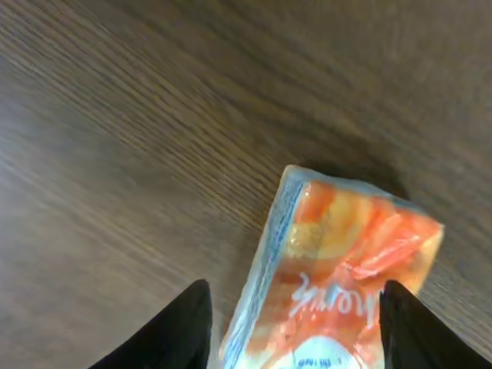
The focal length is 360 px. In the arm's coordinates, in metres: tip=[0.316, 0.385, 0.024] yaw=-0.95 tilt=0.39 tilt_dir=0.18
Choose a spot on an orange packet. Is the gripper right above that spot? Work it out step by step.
Orange packet: at (343, 265)
Going straight down, the gripper lands at: (285, 289)
Error right in the picture ≈ 0.017 m
Error up in the picture ≈ 0.006 m
Picture right, in the arm's axes = (cos(yaw), sin(yaw)) = (cos(-0.95), sin(-0.95)) = (0.582, -0.813)
Picture up, in the arm's axes = (-sin(yaw), cos(yaw)) = (0.813, 0.582)
Move = error right × picture right + error up × picture up = 0.017 × (0.582, -0.813) + 0.006 × (0.813, 0.582) = (0.015, -0.010) m
Target = tip + move = (0.316, 0.385) + (0.015, -0.010) = (0.331, 0.375) m
Length of the move = √(0.015² + (-0.010)²) = 0.018 m
Lined up (within 0.02 m)? 0.018 < 0.02, so yes
